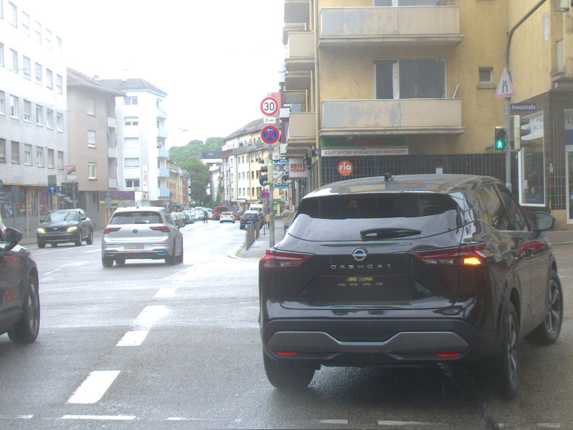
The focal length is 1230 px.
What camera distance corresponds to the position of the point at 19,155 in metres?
73.4

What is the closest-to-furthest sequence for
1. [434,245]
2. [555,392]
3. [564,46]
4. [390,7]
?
[434,245] < [555,392] < [564,46] < [390,7]

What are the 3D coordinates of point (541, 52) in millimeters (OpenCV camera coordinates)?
(7462, -4733, 35870)

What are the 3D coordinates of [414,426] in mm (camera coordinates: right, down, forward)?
(835, 1373, 8015)

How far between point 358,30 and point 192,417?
30.8 metres

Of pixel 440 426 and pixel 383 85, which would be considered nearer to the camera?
pixel 440 426

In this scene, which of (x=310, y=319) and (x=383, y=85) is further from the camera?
(x=383, y=85)

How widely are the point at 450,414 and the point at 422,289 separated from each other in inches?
32.9

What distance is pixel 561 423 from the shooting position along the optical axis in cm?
802

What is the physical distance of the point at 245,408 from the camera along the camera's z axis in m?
8.49

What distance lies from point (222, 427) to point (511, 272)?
216 centimetres

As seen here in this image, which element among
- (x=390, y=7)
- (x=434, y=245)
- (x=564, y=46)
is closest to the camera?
(x=434, y=245)

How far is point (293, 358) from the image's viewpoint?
27.2 ft

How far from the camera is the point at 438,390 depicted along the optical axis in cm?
830

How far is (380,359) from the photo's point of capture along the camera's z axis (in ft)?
26.6

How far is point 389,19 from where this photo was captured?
38177 millimetres

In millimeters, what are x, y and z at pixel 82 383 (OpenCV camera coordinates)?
(-1639, 1344, 9901)

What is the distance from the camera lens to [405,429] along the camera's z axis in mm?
7895

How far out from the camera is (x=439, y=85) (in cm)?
4282

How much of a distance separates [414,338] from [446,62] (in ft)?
120

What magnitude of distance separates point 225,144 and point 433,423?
29789mm

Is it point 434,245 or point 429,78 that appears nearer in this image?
point 434,245

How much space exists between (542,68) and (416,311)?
29.2 meters
